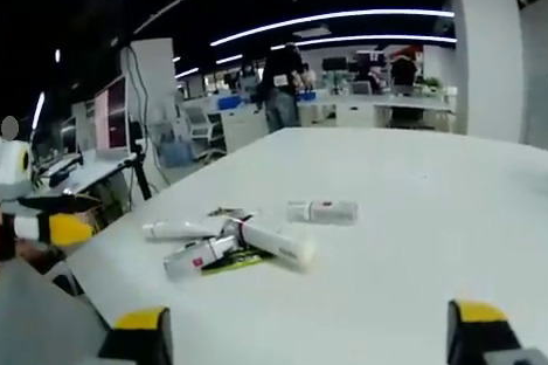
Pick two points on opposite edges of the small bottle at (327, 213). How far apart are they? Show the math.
True size: about 12.4 cm
Edge pixels: (288, 213), (356, 213)
Size in pixels = 356 - 288 = 68 px
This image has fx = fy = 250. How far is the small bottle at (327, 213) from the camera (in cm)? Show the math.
Distance = focal length * true size / size in pixels = 250 * 12.4 / 68 = 45.6 cm
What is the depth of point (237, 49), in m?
4.859
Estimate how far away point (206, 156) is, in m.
3.397
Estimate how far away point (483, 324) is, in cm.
6.9
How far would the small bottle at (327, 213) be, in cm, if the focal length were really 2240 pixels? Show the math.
Distance = focal length * true size / size in pixels = 2240 * 12.4 / 68 = 408.5 cm
